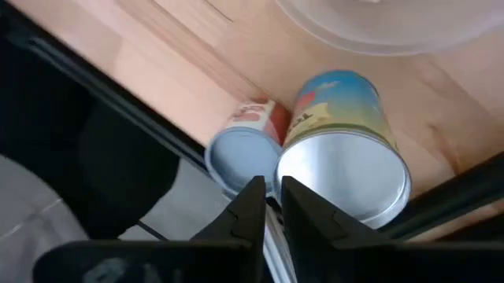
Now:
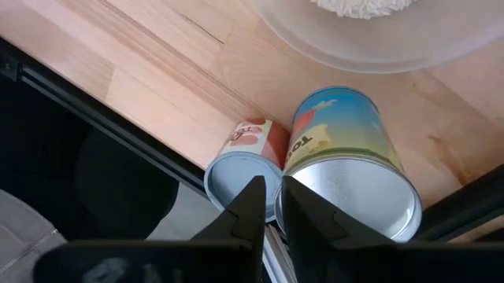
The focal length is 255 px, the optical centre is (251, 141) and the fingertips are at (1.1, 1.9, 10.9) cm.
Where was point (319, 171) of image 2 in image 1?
[316, 145]
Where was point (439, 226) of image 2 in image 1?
[429, 212]
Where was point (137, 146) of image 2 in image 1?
[140, 119]
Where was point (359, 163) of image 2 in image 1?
[355, 138]
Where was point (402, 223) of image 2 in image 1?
[393, 199]
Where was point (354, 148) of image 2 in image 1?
[352, 124]
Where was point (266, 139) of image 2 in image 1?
[268, 117]
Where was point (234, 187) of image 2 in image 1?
[234, 163]
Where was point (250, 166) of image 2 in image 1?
[251, 142]
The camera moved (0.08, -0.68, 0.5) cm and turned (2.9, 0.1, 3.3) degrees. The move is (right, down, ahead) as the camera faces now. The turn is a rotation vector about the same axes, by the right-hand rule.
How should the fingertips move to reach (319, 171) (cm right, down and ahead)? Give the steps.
Same point in image 1: (316, 145)
Lens distortion: small
Corrected for the turn = (316, 145) rotated by (-2.9, -0.1, -3.3) degrees = (316, 154)
Shift in y = 154 − 171 = -17 px
Pixels from centre = 154 − 141 = 13 px
Depth = (focal length × move down − pixels from centre × move ahead) ÷ shift = (255 × (-0.68) − 13 × 0.5) ÷ (-17) = (-173.4 − 6.5) ÷ (-17) = -179.9 ÷ (-17) = 10.6 cm
Right of the camera = (x − centre x) × depth ÷ focal length = (319 − 251) × 10.6 ÷ 255 = 2.8 cm
Down from the camera = (y − centre y) × depth ÷ focal length = (171 − 141) × 10.6 ÷ 255 = 1.2 cm
Offset = (right, down, depth) − fingertips = (2.8, 1.2, 10.6) − (1.1, 1.9, 10.9) = (1.7, -0.7, -0.3) cm
Is that point where the fingertips would close? yes
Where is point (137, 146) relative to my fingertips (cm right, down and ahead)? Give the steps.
Same point in image 1: (140, 119)
Lens distortion: small
Corrected for the turn = (140, 119) rotated by (-2.9, -0.1, -3.3) degrees = (139, 138)
Shift in y = 138 − 146 = -8 px, too small to triangulate
Depth by eye ≈ 25.9 cm
Right of the camera = (x − centre x) × depth ÷ focal length = (137 − 251) × 25.9 ÷ 255 = -11.6 cm
Down from the camera = (y − centre y) × depth ÷ focal length = (146 − 141) × 25.9 ÷ 255 = 0.5 cm
Offset = (right, down, depth) − fingertips = (-11.6, 0.5, 25.9) − (1.1, 1.9, 10.9) = (-12.7, -1.4, 15.0) cm
Is that point where the fingertips would close? no
